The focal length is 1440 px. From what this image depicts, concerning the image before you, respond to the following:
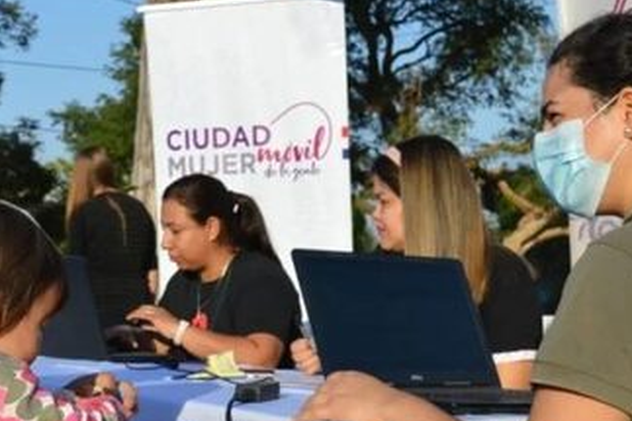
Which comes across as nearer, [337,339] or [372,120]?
[337,339]

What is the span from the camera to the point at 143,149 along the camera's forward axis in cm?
1032

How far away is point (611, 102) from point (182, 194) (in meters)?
2.44

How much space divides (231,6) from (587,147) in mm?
5229

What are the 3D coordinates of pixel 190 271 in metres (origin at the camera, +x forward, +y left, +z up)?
(4.54, 0.40, -0.19)

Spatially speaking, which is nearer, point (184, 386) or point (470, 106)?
point (184, 386)

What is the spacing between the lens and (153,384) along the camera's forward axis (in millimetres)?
2884

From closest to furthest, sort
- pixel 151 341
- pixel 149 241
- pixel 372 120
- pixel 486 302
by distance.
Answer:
pixel 486 302 → pixel 151 341 → pixel 149 241 → pixel 372 120

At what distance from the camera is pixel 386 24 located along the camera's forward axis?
23.9 metres

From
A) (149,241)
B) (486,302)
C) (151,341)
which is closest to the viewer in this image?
(486,302)

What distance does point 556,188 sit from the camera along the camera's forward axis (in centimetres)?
230

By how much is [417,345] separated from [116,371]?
36.9 inches

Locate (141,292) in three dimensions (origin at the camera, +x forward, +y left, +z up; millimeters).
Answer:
(6600, 804, -380)

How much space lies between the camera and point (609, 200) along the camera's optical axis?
215 centimetres

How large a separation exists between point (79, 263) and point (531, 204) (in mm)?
17703

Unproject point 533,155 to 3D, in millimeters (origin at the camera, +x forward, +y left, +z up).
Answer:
(2367, -351, 89)

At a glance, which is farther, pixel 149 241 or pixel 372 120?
pixel 372 120

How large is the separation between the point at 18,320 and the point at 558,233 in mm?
19340

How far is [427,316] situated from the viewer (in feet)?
8.40

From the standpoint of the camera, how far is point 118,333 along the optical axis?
4691mm

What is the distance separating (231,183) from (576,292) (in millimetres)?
5385

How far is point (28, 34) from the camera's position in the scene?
2518 centimetres

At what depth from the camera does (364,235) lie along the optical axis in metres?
19.9
